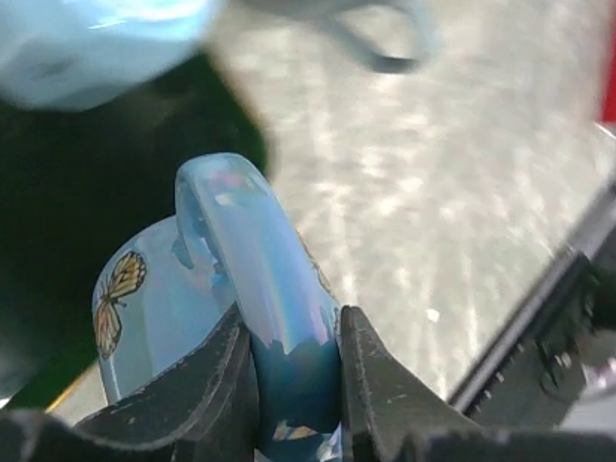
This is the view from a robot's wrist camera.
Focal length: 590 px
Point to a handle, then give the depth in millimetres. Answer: 244,235, 129 mm
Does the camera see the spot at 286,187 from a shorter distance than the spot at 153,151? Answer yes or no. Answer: no
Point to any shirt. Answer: shirt not visible
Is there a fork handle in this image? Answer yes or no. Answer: no
